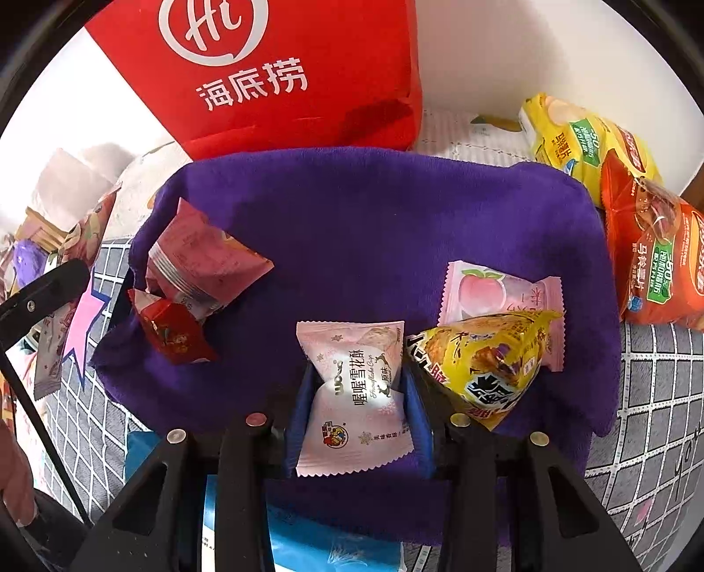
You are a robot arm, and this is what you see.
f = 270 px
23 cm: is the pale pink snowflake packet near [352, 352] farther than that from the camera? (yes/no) No.
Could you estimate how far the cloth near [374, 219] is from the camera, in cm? 17.0
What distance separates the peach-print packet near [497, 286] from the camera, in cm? 13.2
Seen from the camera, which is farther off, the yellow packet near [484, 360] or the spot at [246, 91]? spot at [246, 91]
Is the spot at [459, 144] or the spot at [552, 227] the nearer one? spot at [552, 227]
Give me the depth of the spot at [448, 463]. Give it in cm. 6.1
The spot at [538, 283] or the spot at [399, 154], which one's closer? spot at [538, 283]
